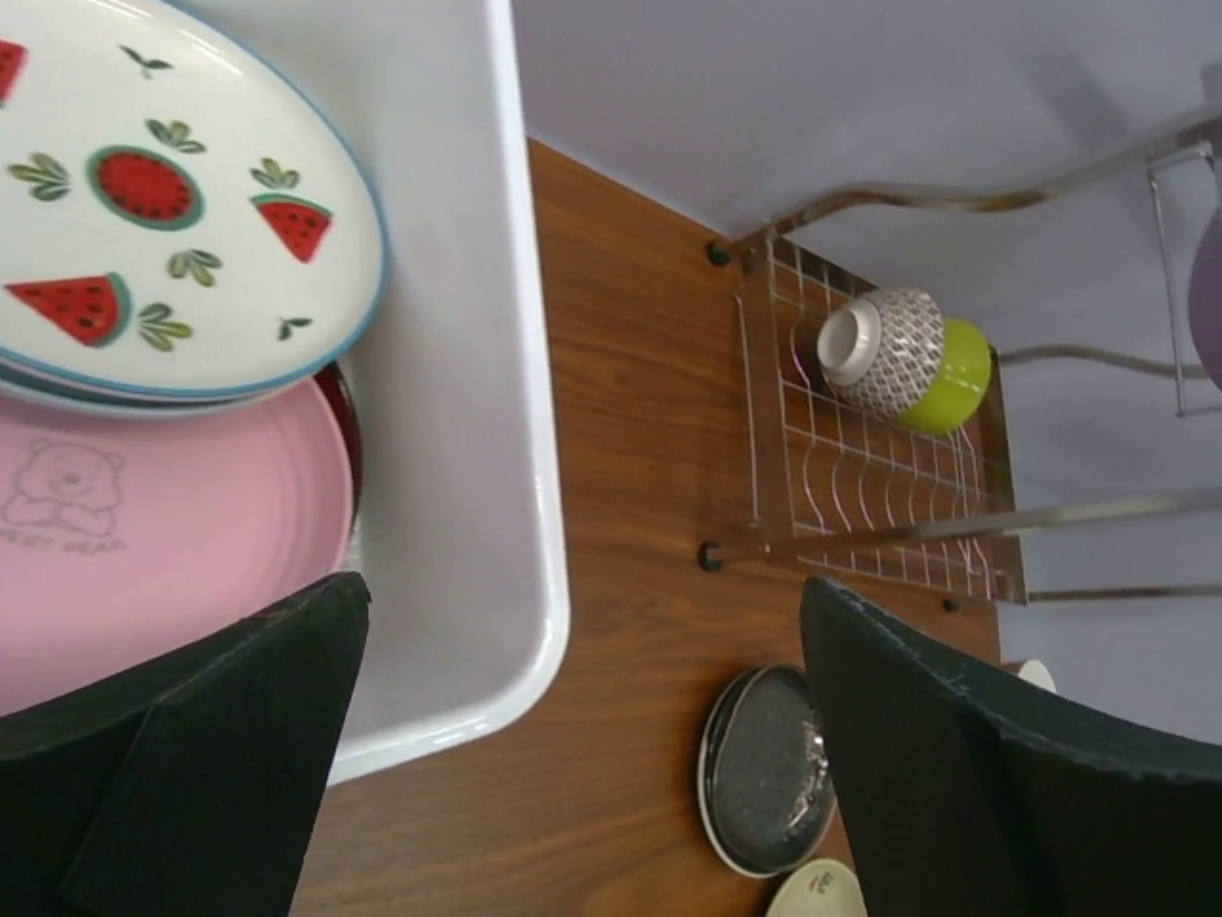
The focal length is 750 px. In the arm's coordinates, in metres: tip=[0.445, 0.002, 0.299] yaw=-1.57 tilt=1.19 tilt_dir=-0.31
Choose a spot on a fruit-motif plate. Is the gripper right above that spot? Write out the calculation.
Fruit-motif plate: at (193, 228)
Spot straight below the gripper: (238, 620)
Gap right in the image: about -0.055 m
Gap up in the image: about 0.156 m
Image right, in the arm's axes = (cos(yaw), sin(yaw)) = (cos(-1.57), sin(-1.57)) = (0.001, -1.000)
Image up, in the arm's axes = (-sin(yaw), cos(yaw)) = (1.000, 0.001)
Move = gap right * image right + gap up * image up = -0.055 * (0.001, -1.000) + 0.156 * (1.000, 0.001) = (0.156, 0.055) m
New position = tip + move = (0.445, 0.002) + (0.156, 0.055) = (0.601, 0.057) m
Distance to move = sqrt(0.156^2 + 0.055^2) = 0.165 m
Lined up (within 0.02 m)? 0.165 >= 0.02, so no
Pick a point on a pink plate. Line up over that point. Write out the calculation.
Pink plate: at (149, 533)
Spot straight below the gripper: (238, 620)
Gap right in the image: about -0.052 m
Gap up in the image: about 0.030 m
Image right, in the arm's axes = (cos(yaw), sin(yaw)) = (cos(-1.57), sin(-1.57)) = (0.001, -1.000)
Image up, in the arm's axes = (-sin(yaw), cos(yaw)) = (1.000, 0.001)
Move = gap right * image right + gap up * image up = -0.052 * (0.001, -1.000) + 0.030 * (1.000, 0.001) = (0.030, 0.052) m
New position = tip + move = (0.445, 0.002) + (0.030, 0.052) = (0.475, 0.054) m
Distance to move = sqrt(0.030^2 + 0.052^2) = 0.060 m
Lined up before the move (within 0.02 m)? 0.060 >= 0.02, so no
